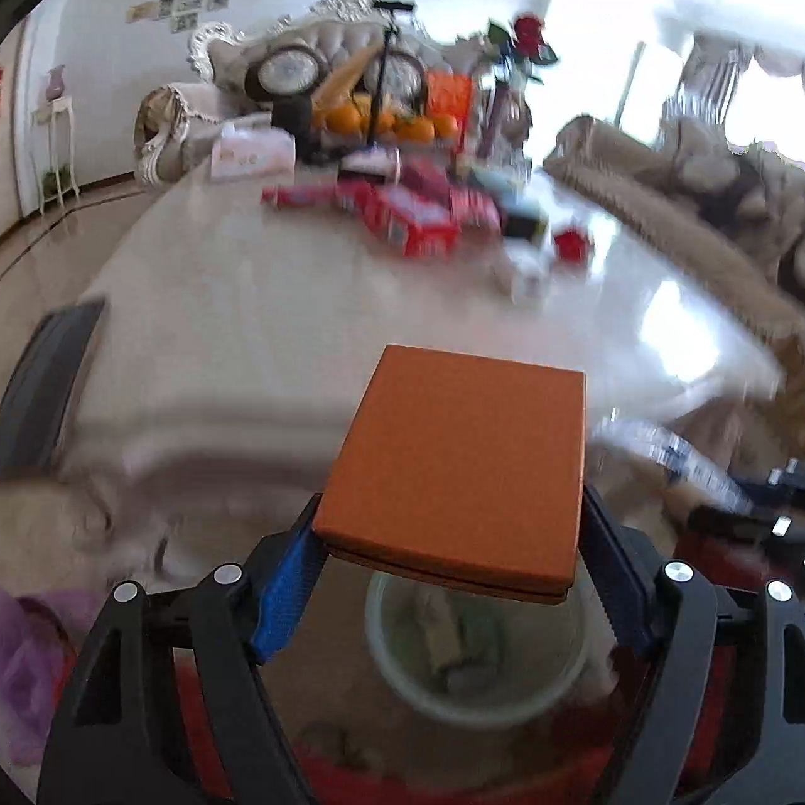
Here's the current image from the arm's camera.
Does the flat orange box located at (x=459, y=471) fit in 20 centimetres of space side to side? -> Yes
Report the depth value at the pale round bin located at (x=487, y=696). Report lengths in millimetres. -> 344
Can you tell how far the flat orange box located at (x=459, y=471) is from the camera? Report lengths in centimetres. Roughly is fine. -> 10
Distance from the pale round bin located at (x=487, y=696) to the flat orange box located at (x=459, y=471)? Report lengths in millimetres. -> 403
